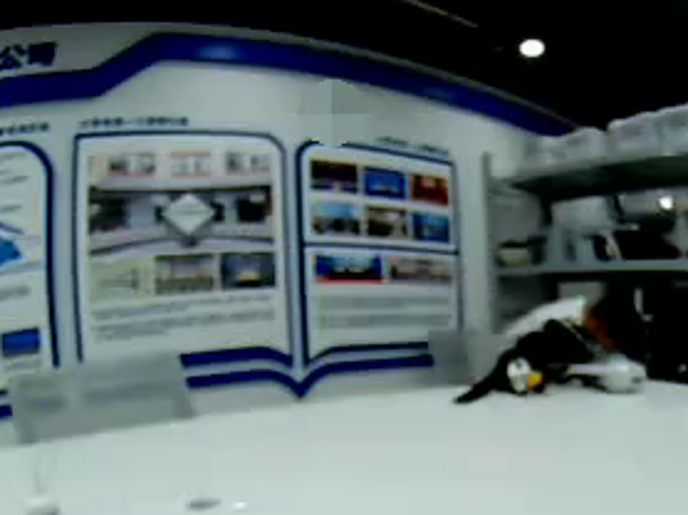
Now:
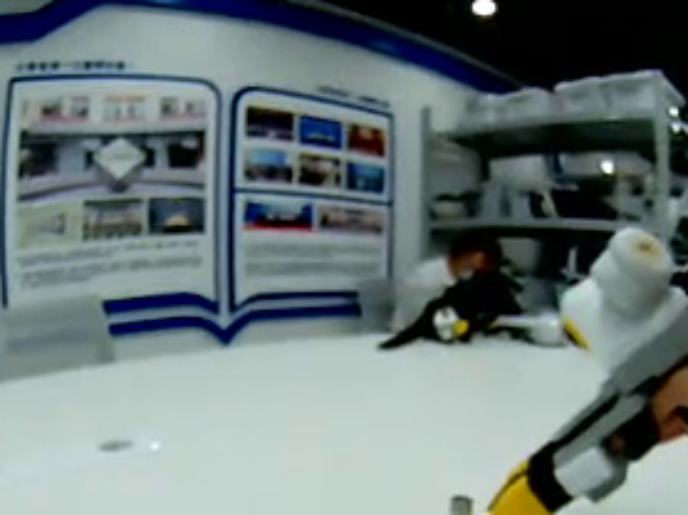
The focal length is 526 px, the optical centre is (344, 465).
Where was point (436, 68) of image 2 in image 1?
[493, 113]
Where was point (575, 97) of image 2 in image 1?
[629, 135]
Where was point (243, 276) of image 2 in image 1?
[316, 329]
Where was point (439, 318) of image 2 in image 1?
[512, 369]
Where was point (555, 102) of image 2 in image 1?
[610, 141]
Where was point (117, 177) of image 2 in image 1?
[187, 232]
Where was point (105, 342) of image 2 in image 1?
[183, 396]
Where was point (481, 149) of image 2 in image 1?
[542, 193]
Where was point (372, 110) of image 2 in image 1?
[433, 159]
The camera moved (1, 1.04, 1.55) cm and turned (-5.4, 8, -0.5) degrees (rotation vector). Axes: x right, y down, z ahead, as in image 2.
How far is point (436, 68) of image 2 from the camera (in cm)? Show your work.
In image 1: (493, 113)
Lens distortion: too large to triangulate
Estimated depth ≈ 252.3 cm
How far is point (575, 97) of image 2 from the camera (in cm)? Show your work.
In image 1: (629, 135)
Lens distortion: too large to triangulate
Estimated depth ≈ 196.1 cm
